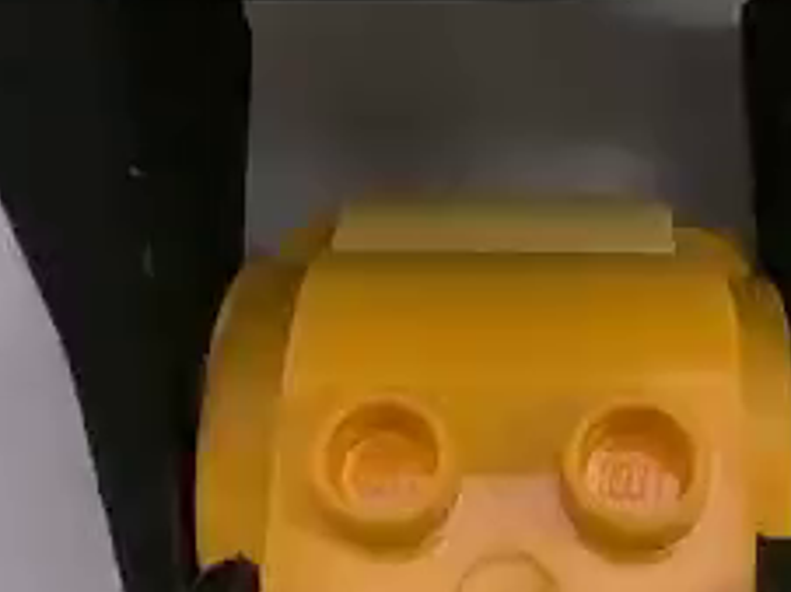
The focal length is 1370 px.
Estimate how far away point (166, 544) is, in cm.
12.4
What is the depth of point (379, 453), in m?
0.090
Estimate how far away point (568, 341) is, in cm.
9.5
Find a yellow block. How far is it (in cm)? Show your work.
Pixel: (495, 457)
Edge pixels: (264, 579), (750, 579)
Size in the image = 750 - 264 = 486 px
Physical size ≈ 3.1 cm
Depth = focal length · physical size / size in the image = 1370 · 3.1 / 486 = 8.7 cm
